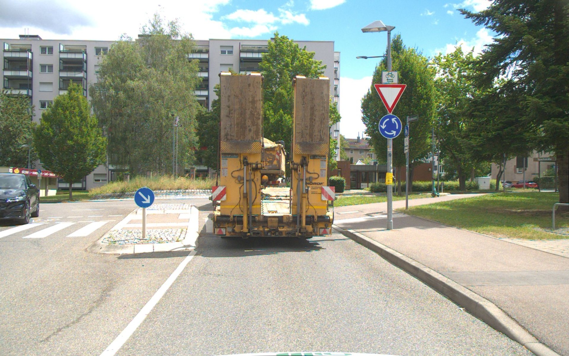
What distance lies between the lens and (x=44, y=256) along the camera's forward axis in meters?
9.19

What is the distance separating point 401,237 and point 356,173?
57.5 metres

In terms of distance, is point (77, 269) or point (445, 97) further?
point (445, 97)

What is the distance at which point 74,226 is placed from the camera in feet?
47.7

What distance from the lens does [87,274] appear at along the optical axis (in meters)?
7.41

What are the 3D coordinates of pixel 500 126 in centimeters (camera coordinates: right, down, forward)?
(743, -163, 1682)

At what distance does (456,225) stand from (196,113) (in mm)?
46765

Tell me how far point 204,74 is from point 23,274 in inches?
2747

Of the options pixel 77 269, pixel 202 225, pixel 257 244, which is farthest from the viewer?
pixel 202 225

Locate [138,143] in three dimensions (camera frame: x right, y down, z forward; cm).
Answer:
(-1681, -336, 5333)

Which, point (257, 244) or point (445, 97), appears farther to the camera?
point (445, 97)

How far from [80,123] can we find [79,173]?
4471mm

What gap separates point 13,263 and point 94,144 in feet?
138

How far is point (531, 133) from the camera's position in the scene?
1778 cm

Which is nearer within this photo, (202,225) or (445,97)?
(202,225)

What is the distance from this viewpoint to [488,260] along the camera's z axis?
806 cm

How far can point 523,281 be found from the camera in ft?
21.0

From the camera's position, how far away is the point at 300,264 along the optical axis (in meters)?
8.49

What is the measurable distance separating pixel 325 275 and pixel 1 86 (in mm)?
83743

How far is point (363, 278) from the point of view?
23.9 feet

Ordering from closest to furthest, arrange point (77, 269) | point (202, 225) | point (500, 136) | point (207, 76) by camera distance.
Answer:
point (77, 269), point (202, 225), point (500, 136), point (207, 76)

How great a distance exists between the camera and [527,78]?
15.7 metres

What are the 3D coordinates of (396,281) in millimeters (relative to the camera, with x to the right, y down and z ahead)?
(1590, 1512, 7111)
